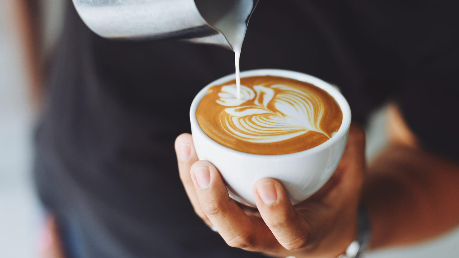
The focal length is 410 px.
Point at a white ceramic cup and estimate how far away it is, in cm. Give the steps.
Position in the image: (273, 166)
Edges: (196, 153), (345, 146)
Span in pixels = sqrt((345 - 196)^2 + (153 - 146)^2) = 149 px
Actual span: about 8.9 cm
Distance = focal length * actual span / span in pixels = 410 * 8.9 / 149 = 24.5 cm
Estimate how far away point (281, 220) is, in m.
0.242
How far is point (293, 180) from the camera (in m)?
0.243
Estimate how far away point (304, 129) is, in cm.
26.1
